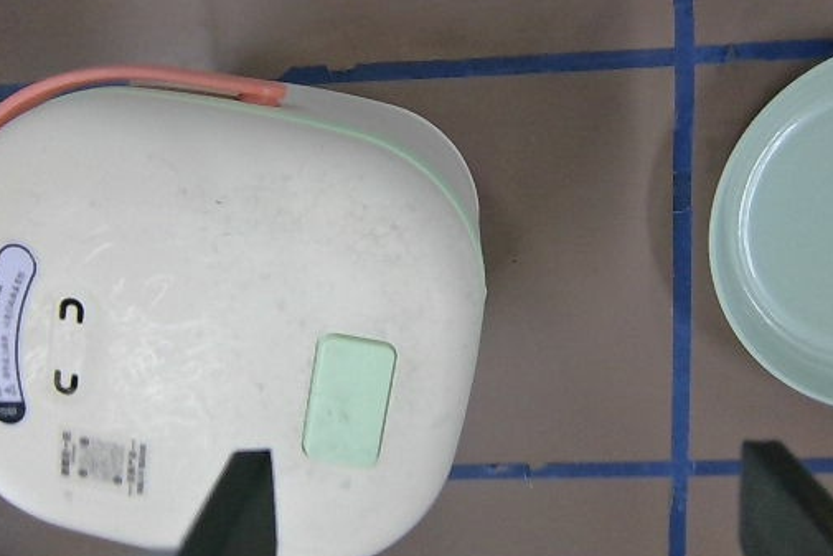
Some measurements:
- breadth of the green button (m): 0.025
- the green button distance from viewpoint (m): 0.249
